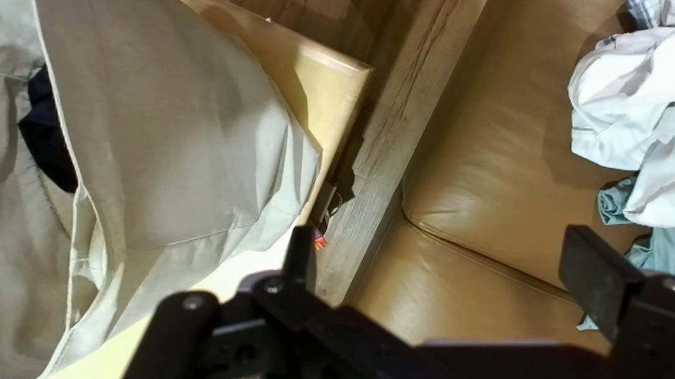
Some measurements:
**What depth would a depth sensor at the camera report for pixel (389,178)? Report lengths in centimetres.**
~124.9 cm.

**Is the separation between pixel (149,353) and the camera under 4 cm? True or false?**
False.

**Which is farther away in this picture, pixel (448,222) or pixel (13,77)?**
Pixel (448,222).

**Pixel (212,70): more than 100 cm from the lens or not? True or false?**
False.

